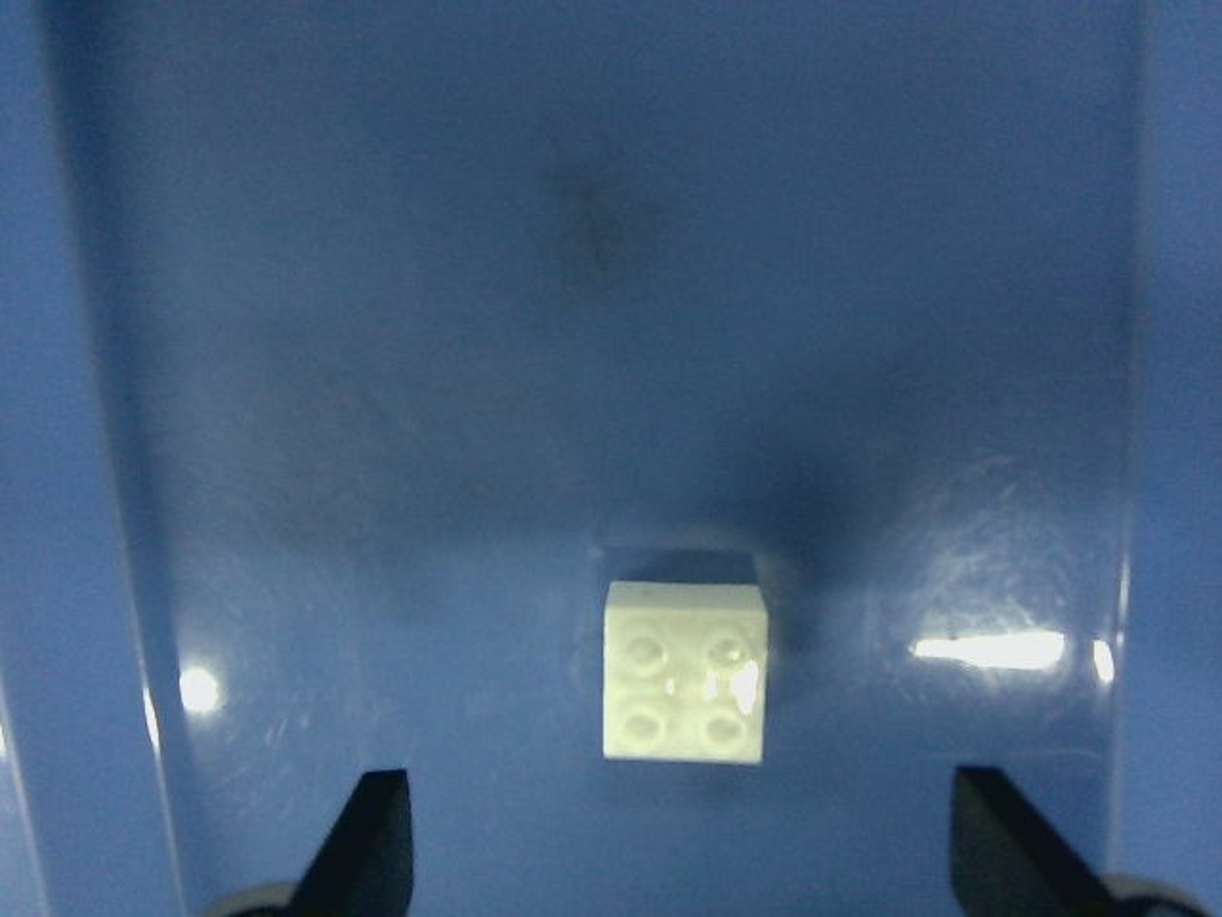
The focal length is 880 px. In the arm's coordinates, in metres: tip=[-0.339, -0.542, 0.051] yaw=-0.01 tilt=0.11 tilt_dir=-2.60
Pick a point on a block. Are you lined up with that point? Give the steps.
Block: pixel (684, 648)
Spot straight below the gripper: (686, 707)
Offset right in the picture ≈ -0.001 m
Offset up in the picture ≈ 0.012 m
Picture right, in the arm's axes = (cos(yaw), sin(yaw)) = (cos(-0.01), sin(-0.01)) = (1.000, -0.010)
Picture up, in the arm's axes = (-sin(yaw), cos(yaw)) = (0.010, 1.000)
Move = offset right · picture right + offset up · picture up = -0.001 · (1.000, -0.010) + 0.012 · (0.010, 1.000) = (-0.001, 0.012) m
Goal = tip + move = (-0.339, -0.542) + (-0.001, 0.012) = (-0.340, -0.530) m
Distance to move = √((-0.001)² + 0.012²) = 0.012 m
Lined up (within 0.02 m)? 0.012 < 0.02, so yes
